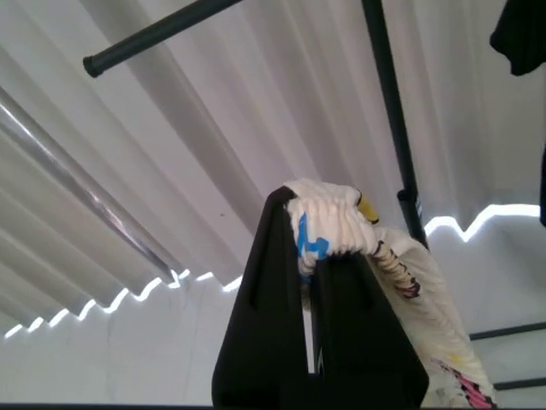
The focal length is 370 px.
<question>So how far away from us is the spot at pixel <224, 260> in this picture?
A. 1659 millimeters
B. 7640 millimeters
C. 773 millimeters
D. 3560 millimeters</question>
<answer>A</answer>
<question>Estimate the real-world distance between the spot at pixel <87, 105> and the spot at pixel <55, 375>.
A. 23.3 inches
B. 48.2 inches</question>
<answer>B</answer>
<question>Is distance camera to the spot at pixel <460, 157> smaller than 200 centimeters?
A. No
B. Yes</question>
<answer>B</answer>
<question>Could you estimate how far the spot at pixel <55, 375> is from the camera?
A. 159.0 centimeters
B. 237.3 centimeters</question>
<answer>A</answer>
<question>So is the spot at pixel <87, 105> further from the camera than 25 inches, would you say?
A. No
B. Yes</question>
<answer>B</answer>
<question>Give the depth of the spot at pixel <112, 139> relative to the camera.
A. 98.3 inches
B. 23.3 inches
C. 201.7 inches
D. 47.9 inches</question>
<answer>D</answer>
